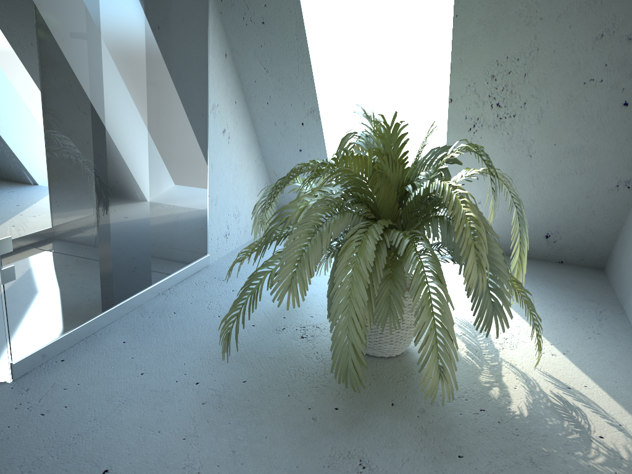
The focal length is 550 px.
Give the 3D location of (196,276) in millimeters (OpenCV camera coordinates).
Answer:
(-586, 195, 2684)

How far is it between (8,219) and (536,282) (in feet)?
8.05

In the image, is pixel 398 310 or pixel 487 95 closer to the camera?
pixel 398 310

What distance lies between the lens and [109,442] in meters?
1.48

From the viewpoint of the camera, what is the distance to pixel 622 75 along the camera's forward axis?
7.34 feet

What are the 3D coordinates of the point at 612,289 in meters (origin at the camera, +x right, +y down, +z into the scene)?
(1.56, 0.27, 2.87)

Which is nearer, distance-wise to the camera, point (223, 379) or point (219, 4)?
point (223, 379)

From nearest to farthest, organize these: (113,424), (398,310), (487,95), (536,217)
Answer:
(113,424)
(398,310)
(487,95)
(536,217)

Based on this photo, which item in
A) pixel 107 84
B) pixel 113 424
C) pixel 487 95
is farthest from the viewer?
pixel 487 95

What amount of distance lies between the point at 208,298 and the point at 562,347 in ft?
4.91

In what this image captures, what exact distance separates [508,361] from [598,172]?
1184 millimetres

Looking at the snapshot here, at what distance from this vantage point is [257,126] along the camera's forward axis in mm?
3115

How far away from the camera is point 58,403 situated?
1.63 metres

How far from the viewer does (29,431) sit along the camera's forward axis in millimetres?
1501

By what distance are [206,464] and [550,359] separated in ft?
4.45

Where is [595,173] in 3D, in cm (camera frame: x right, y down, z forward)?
(136, -31, 266)

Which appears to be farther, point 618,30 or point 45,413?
point 618,30

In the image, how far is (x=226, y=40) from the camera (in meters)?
2.69

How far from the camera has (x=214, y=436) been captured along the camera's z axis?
153 centimetres

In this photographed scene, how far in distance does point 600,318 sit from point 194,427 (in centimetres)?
190

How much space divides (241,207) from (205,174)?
48cm

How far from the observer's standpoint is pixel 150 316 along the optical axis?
2.23 m

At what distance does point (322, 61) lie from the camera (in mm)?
2808
